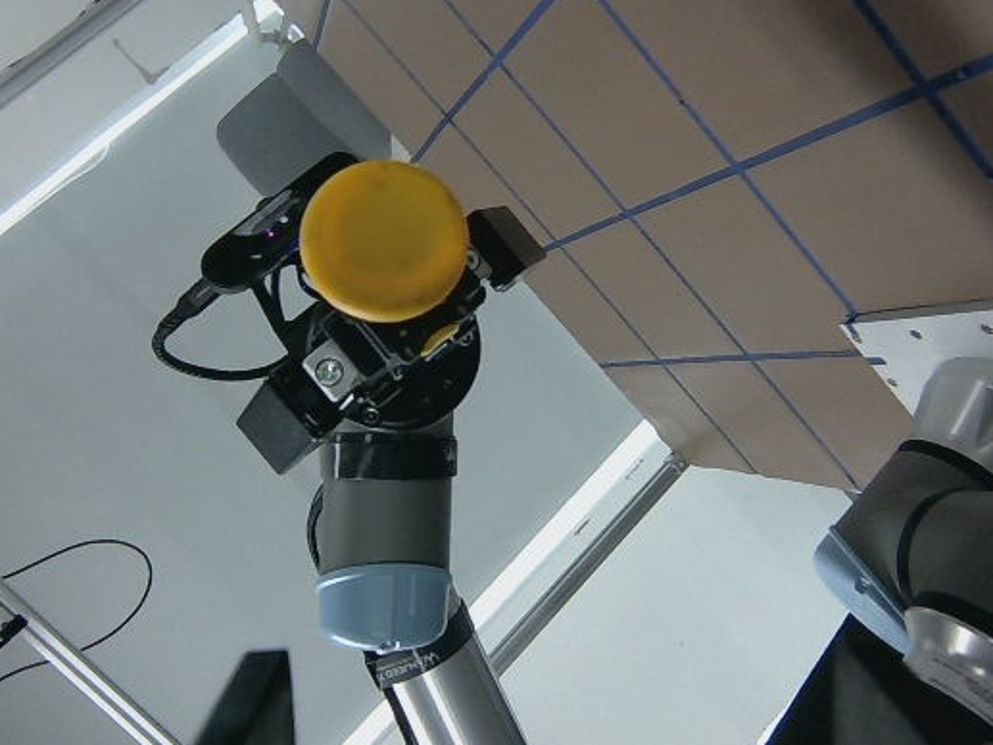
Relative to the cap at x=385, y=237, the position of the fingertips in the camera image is lower.
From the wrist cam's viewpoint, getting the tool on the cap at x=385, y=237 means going up.
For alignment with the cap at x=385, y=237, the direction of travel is left.
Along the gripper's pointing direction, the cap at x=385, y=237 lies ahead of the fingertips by 13 centimeters.
